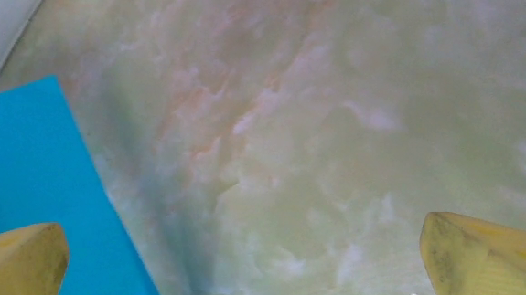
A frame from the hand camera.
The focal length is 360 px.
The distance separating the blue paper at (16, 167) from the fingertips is 15.6 cm.
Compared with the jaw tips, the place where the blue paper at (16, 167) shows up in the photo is higher.
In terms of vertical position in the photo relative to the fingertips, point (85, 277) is further down.
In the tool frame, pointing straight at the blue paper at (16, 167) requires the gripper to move down.
